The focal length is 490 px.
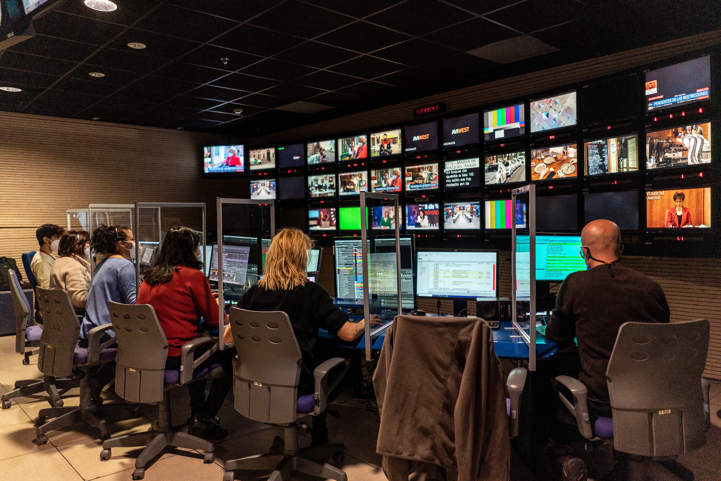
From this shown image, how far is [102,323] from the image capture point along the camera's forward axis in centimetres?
327

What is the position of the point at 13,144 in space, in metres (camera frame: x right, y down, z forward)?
(-4.74, -1.31, 6.63)

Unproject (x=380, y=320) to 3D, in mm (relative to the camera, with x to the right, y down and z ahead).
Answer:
(117, 462, 2795)

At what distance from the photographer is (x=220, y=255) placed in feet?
9.39

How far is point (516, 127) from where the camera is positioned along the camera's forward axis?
4.75 m

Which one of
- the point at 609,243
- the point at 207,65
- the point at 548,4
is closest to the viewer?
the point at 609,243

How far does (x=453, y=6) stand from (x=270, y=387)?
2.89 m

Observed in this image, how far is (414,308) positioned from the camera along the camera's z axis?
3188 mm

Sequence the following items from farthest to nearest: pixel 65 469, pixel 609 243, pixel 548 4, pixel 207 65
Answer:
pixel 207 65 > pixel 548 4 > pixel 65 469 > pixel 609 243

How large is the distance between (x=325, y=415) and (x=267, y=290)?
2.89 ft

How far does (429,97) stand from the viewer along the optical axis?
5.94m

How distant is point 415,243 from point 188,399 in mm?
2273

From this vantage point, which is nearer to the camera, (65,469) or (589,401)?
(589,401)

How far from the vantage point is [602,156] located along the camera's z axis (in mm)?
4164

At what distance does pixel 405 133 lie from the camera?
572 cm

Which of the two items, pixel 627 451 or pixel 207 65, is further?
pixel 207 65

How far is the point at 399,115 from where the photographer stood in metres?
6.27

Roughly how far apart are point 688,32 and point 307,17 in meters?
3.06

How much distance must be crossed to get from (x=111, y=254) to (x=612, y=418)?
323 cm

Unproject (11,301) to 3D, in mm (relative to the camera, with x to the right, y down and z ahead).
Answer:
(-4411, 774, 6129)

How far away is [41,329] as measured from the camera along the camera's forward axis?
3.90 m

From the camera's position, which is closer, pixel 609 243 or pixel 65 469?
pixel 609 243

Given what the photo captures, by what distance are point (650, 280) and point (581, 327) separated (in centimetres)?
37
